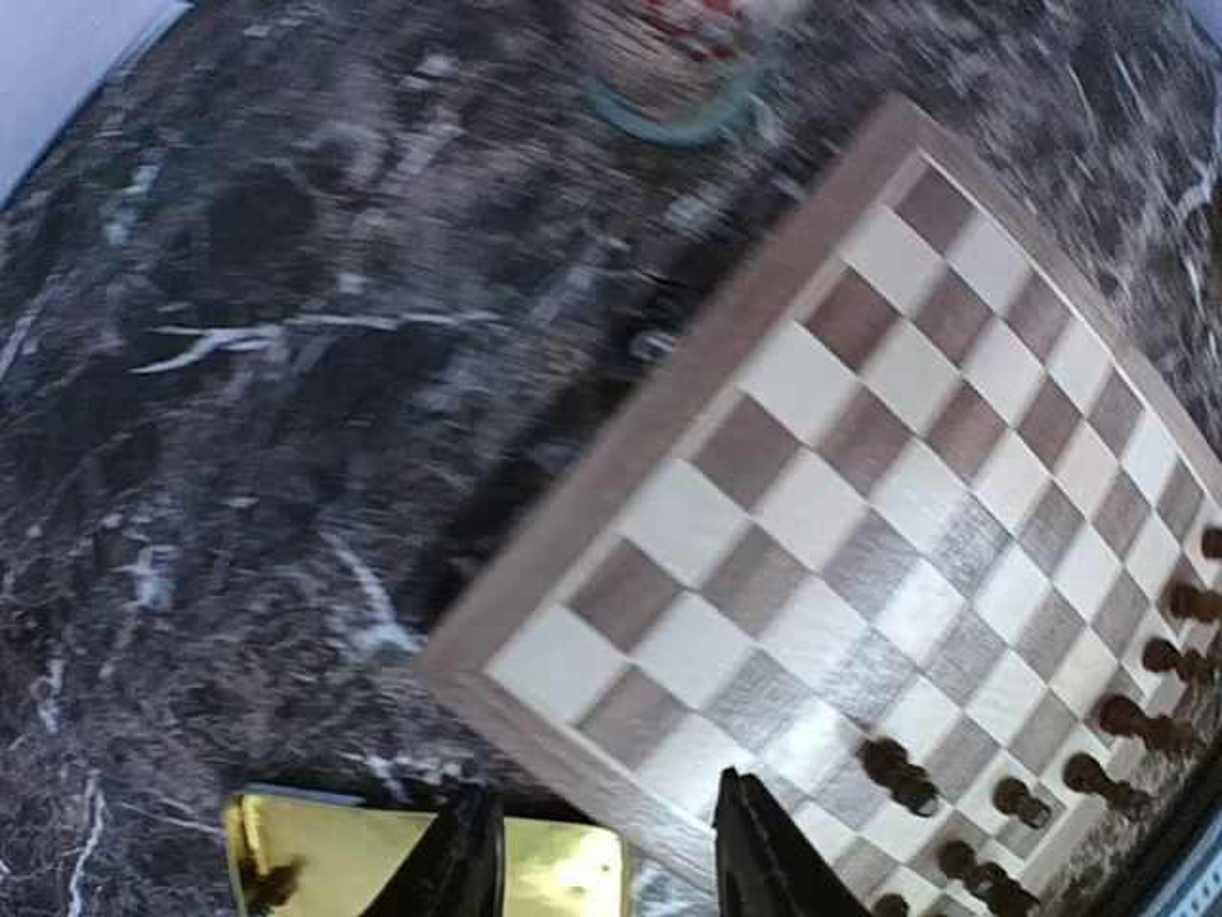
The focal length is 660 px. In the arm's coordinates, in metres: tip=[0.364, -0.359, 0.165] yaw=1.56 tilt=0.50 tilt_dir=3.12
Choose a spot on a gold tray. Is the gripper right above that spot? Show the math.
Gold tray: pixel (329, 854)
Spot straight below the gripper: (606, 656)
Error right in the image ≈ -0.121 m
Error up in the image ≈ -0.101 m
Image right, in the arm's axes = (cos(yaw), sin(yaw)) = (cos(1.56), sin(1.56)) = (0.011, 1.000)
Image up, in the arm's axes = (-sin(yaw), cos(yaw)) = (-1.000, 0.011)
Move = error right × image right + error up × image up = -0.121 × (0.011, 1.000) + (-0.101) × (-1.000, 0.011) = (0.100, -0.122) m
New position = tip + move = (0.364, -0.359) + (0.100, -0.122) = (0.464, -0.481) m
Distance to move = √(0.100² + (-0.122)²) = 0.158 m
Lined up (within 0.02 m)? 0.158 ≥ 0.02, so no
